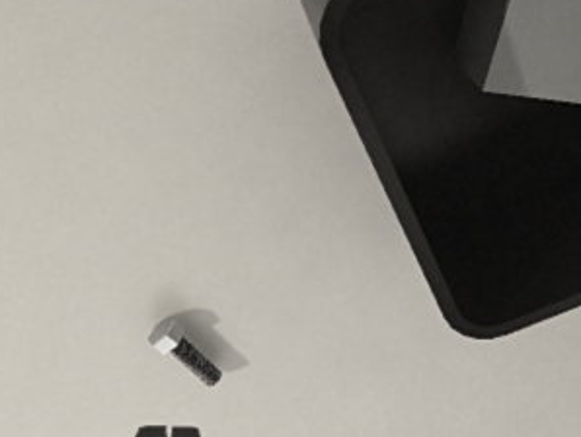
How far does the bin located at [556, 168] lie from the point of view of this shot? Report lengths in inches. The depth is 10.5 inches.
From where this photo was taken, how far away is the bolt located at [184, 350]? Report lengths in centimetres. That's 28.3 centimetres.
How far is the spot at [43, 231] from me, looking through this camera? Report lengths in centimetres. 26.6 centimetres.
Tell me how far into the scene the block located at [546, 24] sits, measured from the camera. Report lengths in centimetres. Approximately 21.1 centimetres.
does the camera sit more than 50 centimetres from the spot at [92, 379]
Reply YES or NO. NO
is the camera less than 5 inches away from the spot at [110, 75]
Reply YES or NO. NO
